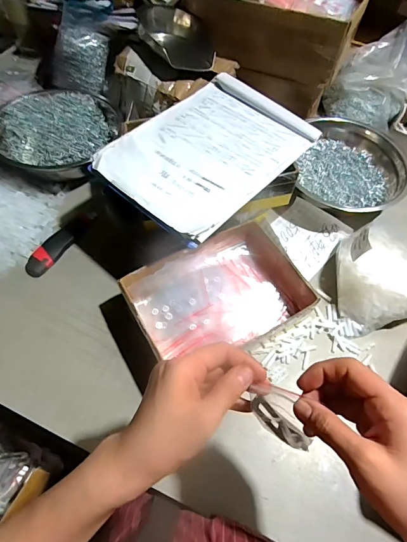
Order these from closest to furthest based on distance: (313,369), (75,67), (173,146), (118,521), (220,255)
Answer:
(313,369), (118,521), (173,146), (220,255), (75,67)

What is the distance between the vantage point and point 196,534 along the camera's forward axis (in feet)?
1.118

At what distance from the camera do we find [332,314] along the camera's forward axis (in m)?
0.591

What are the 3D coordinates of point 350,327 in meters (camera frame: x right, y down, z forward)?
(0.236, 0.090, 0.575)

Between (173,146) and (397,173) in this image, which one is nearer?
(173,146)

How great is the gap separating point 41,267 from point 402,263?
0.599m

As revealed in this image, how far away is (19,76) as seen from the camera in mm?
875

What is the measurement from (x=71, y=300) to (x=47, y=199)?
21.9 centimetres

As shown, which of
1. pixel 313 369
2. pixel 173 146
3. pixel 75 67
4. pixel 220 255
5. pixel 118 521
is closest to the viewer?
pixel 313 369

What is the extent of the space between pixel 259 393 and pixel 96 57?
76.3 centimetres

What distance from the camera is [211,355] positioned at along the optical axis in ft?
0.996

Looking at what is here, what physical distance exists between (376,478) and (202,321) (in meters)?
0.322

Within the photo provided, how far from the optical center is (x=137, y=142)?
1.798 ft

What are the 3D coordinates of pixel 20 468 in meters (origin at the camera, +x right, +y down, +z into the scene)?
(-0.299, 0.323, 0.584)

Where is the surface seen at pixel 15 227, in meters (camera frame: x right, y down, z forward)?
(-0.330, -0.076, 0.627)

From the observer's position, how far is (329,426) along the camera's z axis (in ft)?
0.900

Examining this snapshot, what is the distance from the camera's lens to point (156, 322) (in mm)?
547

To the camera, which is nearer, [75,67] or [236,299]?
[236,299]

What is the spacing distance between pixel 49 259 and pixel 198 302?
0.267 meters

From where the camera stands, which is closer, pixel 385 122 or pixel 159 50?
pixel 159 50

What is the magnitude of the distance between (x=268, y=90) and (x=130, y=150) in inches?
14.98

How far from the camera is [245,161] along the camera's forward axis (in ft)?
1.752

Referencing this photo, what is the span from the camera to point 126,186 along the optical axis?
503 mm
